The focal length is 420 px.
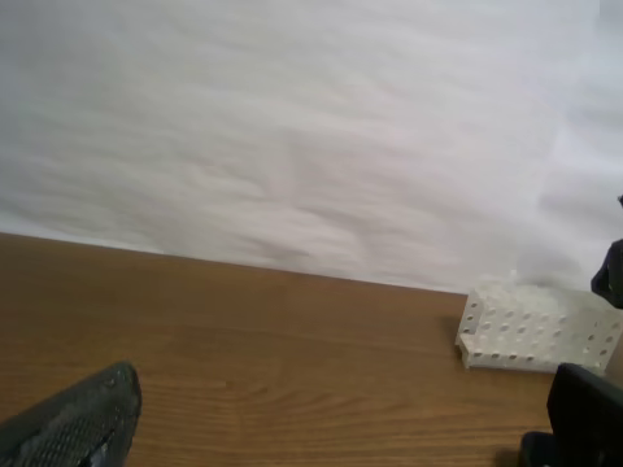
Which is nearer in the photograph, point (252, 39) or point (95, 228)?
point (252, 39)

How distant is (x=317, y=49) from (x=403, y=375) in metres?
0.42

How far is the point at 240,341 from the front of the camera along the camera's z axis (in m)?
0.50

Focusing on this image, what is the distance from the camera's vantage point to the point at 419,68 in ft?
1.78

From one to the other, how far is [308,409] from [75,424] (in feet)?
1.19

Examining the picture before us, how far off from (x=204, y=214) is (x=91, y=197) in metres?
0.17

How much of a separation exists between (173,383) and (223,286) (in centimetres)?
20.1

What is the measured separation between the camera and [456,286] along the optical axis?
664 mm

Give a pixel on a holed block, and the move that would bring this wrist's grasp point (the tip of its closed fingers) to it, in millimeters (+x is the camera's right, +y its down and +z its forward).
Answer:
(539, 332), offset (264, 82, 382)

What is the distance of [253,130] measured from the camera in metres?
0.59

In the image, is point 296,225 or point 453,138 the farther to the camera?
point 296,225

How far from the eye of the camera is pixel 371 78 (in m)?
0.55

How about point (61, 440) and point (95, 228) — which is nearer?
point (61, 440)

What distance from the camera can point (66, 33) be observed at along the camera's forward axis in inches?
22.35

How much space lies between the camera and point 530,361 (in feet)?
1.61

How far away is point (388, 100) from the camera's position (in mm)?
560

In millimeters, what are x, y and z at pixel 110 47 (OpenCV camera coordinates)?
(-261, -244, 569)

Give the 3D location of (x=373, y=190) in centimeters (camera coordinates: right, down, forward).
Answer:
(9.2, -6.4, 61.2)
